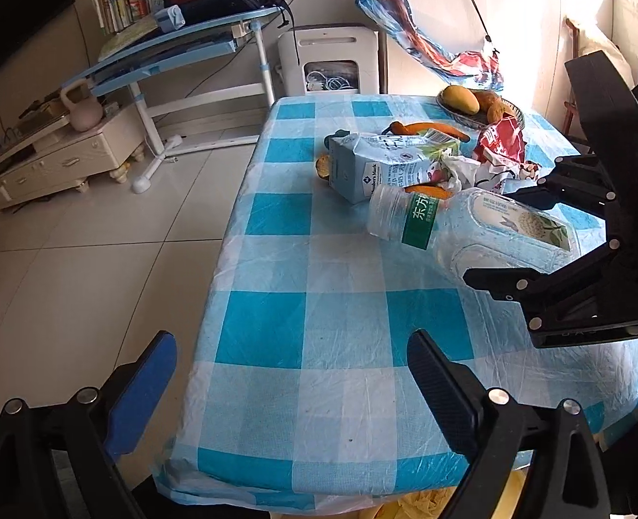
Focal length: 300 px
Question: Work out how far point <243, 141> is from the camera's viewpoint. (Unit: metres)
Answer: 1.208 m

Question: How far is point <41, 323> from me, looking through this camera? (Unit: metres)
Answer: 0.688 m

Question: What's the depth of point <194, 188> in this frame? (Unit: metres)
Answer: 1.047 m

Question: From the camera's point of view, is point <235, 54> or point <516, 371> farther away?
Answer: Point <235, 54>

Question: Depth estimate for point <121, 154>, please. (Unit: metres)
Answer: 1.067 m

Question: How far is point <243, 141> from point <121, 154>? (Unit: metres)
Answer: 0.573 m

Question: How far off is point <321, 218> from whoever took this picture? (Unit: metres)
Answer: 0.255 m

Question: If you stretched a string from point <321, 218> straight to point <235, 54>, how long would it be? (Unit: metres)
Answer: 1.201 m

